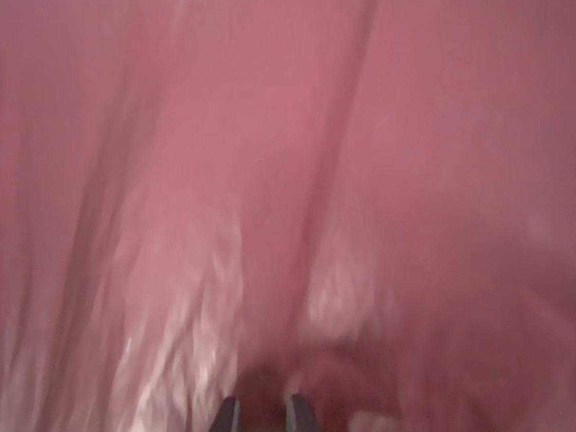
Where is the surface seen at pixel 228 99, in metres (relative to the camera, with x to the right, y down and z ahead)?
(-0.021, -0.038, 0.116)

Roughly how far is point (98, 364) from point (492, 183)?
0.447 ft

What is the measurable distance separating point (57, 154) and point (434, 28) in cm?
14.7

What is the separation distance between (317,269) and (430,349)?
3.5 centimetres

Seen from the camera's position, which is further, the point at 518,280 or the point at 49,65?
the point at 49,65

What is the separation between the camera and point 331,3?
110 mm

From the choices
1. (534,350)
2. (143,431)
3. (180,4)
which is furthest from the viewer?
(180,4)

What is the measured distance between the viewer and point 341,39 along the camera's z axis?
107 millimetres

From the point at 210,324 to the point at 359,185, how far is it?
0.063 meters

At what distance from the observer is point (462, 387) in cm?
8.4

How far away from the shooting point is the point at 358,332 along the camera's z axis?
9.3cm

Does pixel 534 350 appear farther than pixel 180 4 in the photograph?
No

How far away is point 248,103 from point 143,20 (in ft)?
0.205

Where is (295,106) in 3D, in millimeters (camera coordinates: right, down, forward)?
(2, -33, 109)

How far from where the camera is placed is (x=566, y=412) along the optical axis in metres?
0.077

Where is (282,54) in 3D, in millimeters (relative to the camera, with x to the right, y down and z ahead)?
(-2, -51, 113)

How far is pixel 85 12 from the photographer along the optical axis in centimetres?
14.3

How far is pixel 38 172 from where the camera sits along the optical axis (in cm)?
13.4

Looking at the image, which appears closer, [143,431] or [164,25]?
[143,431]

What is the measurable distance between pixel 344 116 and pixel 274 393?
0.268ft

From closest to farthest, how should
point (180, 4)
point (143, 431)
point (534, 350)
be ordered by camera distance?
1. point (534, 350)
2. point (143, 431)
3. point (180, 4)

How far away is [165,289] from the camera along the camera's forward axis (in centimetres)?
11.1

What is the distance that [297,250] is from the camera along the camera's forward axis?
0.101m
